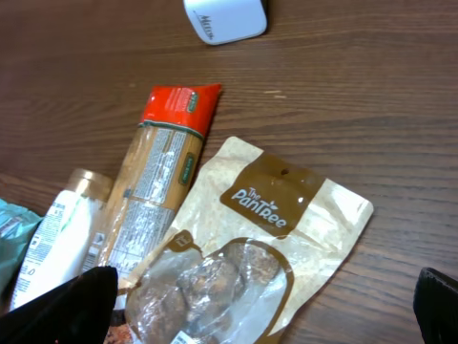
Which sits nearest the claw tips: the green packet located at column 9, row 224 or the crinkled packet located at column 254, row 247?
=> The crinkled packet
